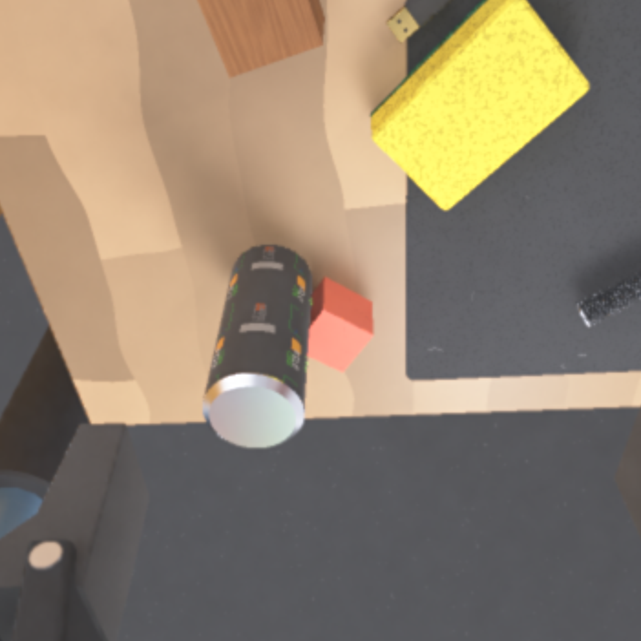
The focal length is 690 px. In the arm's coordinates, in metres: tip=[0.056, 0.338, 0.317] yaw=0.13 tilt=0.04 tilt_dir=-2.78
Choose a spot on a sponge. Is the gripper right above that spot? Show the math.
Sponge: pixel (477, 97)
Where the gripper would land: (359, 28)
Offset right in the picture ≈ 0.058 m
Offset up in the picture ≈ -0.024 m
Picture right, in the arm's axes = (cos(yaw), sin(yaw)) = (cos(0.13), sin(0.13)) = (0.992, 0.130)
Picture up, in the arm's axes = (-sin(yaw), cos(yaw)) = (-0.130, 0.992)
Move = offset right · picture right + offset up · picture up = 0.058 · (0.992, 0.130) + (-0.024) · (-0.130, 0.992) = (0.061, -0.016) m
Target = tip + move = (0.056, 0.338) + (0.061, -0.016) = (0.117, 0.322) m
Distance to move = √(0.061² + (-0.016)²) = 0.063 m
Lined up (within 0.02 m)? 0.063 ≥ 0.02, so no
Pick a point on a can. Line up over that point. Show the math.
Can: pixel (262, 349)
Where the gripper would land: (359, 28)
Offset right in the picture ≈ -0.052 m
Offset up in the picture ≈ -0.122 m
Picture right, in the arm's axes = (cos(yaw), sin(yaw)) = (cos(0.13), sin(0.13)) = (0.992, 0.130)
Picture up, in the arm's axes = (-sin(yaw), cos(yaw)) = (-0.130, 0.992)
Move = offset right · picture right + offset up · picture up = -0.052 · (0.992, 0.130) + (-0.122) · (-0.130, 0.992) = (-0.036, -0.128) m
Target = tip + move = (0.056, 0.338) + (-0.036, -0.128) = (0.020, 0.210) m
Distance to move = √((-0.036)² + (-0.128)²) = 0.133 m
Lined up to begin with (within 0.02 m)? 0.133 ≥ 0.02, so no
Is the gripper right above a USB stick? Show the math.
USB stick: pixel (422, 6)
Where the gripper would land: (359, 28)
Offset right in the picture ≈ 0.031 m
Offset up in the picture ≈ 0.012 m
Picture right, in the arm's axes = (cos(yaw), sin(yaw)) = (cos(0.13), sin(0.13)) = (0.992, 0.130)
Picture up, in the arm's axes = (-sin(yaw), cos(yaw)) = (-0.130, 0.992)
Move = offset right · picture right + offset up · picture up = 0.031 · (0.992, 0.130) + 0.012 · (-0.130, 0.992) = (0.029, 0.016) m
Target = tip + move = (0.056, 0.338) + (0.029, 0.016) = (0.085, 0.354) m
Distance to move = √(0.029² + 0.016²) = 0.033 m
Lined up (within 0.02 m)? 0.033 ≥ 0.02, so no
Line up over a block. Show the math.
Block: pixel (258, 6)
Where the gripper would land: (359, 28)
Offset right in the picture ≈ -0.046 m
Offset up in the picture ≈ 0.022 m
Picture right, in the arm's axes = (cos(yaw), sin(yaw)) = (cos(0.13), sin(0.13)) = (0.992, 0.130)
Picture up, in the arm's axes = (-sin(yaw), cos(yaw)) = (-0.130, 0.992)
Move = offset right · picture right + offset up · picture up = -0.046 · (0.992, 0.130) + 0.022 · (-0.130, 0.992) = (-0.048, 0.016) m
Target = tip + move = (0.056, 0.338) + (-0.048, 0.016) = (0.008, 0.354) m
Distance to move = √((-0.048)² + 0.016²) = 0.051 m
Lined up to begin with (within 0.02 m)? 0.051 ≥ 0.02, so no
